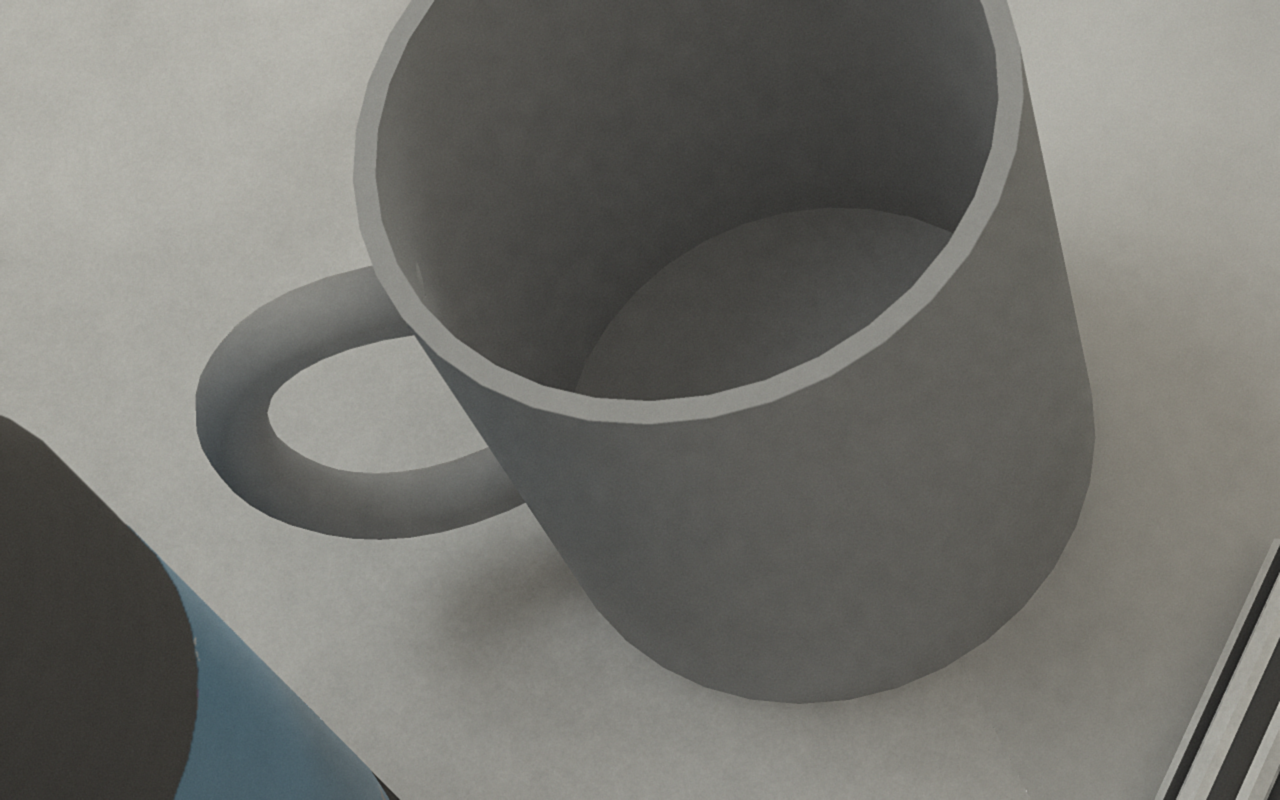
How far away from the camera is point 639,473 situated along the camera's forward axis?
13.23 inches

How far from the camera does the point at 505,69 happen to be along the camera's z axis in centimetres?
37.8

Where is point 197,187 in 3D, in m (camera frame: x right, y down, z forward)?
(-0.077, -0.037, 0.474)

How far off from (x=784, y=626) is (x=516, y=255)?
0.069 m

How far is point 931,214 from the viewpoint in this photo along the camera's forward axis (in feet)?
1.404

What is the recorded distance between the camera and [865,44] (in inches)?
15.32

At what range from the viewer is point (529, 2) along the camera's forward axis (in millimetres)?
373

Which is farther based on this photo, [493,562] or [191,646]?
[493,562]

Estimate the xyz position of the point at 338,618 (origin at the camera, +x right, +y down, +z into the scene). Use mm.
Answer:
(-47, 34, 430)

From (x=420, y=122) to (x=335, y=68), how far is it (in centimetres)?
11.9

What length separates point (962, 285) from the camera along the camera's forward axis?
325 mm

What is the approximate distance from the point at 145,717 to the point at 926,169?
0.571 feet

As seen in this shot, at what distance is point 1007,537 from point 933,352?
61 mm

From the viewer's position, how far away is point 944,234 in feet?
1.411

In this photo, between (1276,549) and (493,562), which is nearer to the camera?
(1276,549)

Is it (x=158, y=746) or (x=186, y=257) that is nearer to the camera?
(x=158, y=746)

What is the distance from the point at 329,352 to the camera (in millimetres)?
357

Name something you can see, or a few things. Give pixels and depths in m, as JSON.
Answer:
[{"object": "mug", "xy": [704, 274], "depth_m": 0.437}]
